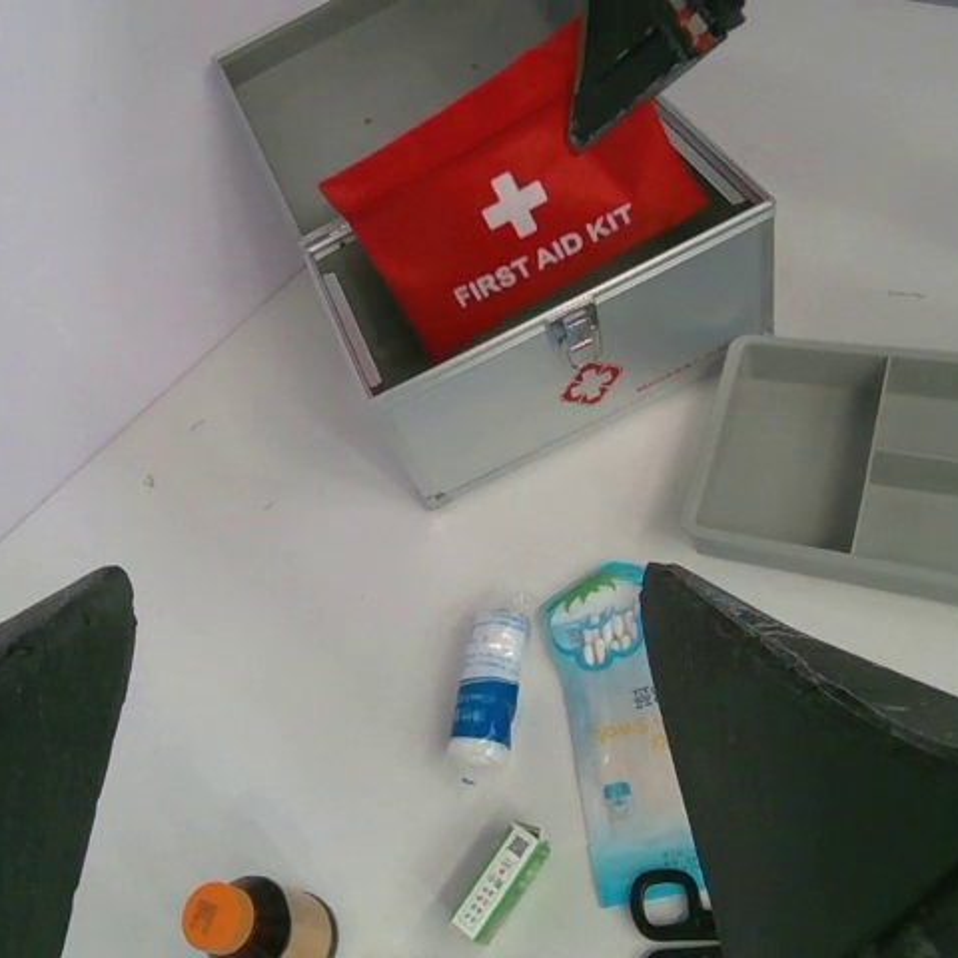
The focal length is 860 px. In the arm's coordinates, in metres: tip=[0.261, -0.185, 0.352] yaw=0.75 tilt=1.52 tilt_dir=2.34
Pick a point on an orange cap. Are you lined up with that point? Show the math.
Orange cap: at (220, 907)
Spot straight below the gripper: (628, 916)
Offset right in the image ≈ -0.167 m
Offset up in the image ≈ -0.002 m
Image right, in the arm's axes = (cos(yaw), sin(yaw)) = (cos(0.75), sin(0.75)) = (0.732, 0.682)
Image up, in the arm's axes = (-sin(yaw), cos(yaw)) = (-0.682, 0.732)
Move = offset right × image right + offset up × image up = -0.167 × (0.732, 0.682) + (-0.002) × (-0.682, 0.732) = (-0.121, -0.115) m
New position = tip + move = (0.261, -0.185) + (-0.121, -0.115) = (0.140, -0.300) m
Distance to move = √((-0.121)² + (-0.115)²) = 0.167 m
Lined up (within 0.02 m)? 0.167 ≥ 0.02, so no
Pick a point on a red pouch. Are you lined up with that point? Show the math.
Red pouch: at (489, 214)
Spot straight below the gripper: (628, 916)
Offset right in the image ≈ -0.006 m
Offset up in the image ≈ 0.339 m
Image right, in the arm's axes = (cos(yaw), sin(yaw)) = (cos(0.75), sin(0.75)) = (0.732, 0.682)
Image up, in the arm's axes = (-sin(yaw), cos(yaw)) = (-0.682, 0.732)
Move = offset right × image right + offset up × image up = -0.006 × (0.732, 0.682) + 0.339 × (-0.682, 0.732) = (-0.236, 0.244) m
New position = tip + move = (0.261, -0.185) + (-0.236, 0.244) = (0.025, 0.059) m
Distance to move = √((-0.236)² + 0.244²) = 0.339 m
Lined up (within 0.02 m)? 0.339 ≥ 0.02, so no
